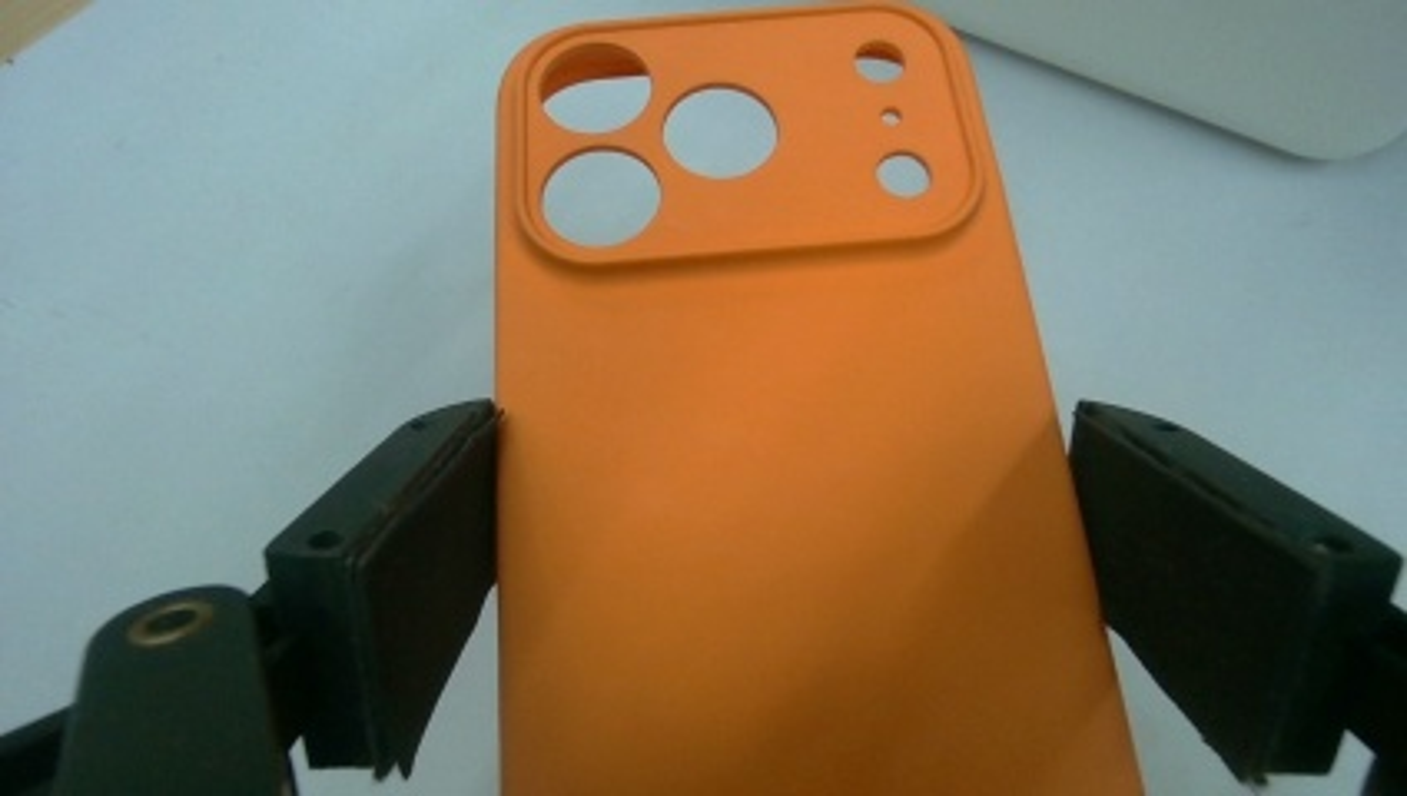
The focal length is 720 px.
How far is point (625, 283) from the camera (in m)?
0.09
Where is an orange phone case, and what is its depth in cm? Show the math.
Pixel: (798, 605)
Edge pixels: (502, 399), (1050, 399)
Size in pixels = 1050 - 502 = 548 px
Physical size ≈ 6.7 cm
Depth = focal length · physical size / size in pixels = 720 · 6.7 / 548 = 8.8 cm
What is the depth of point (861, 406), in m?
0.09
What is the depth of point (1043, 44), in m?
0.20
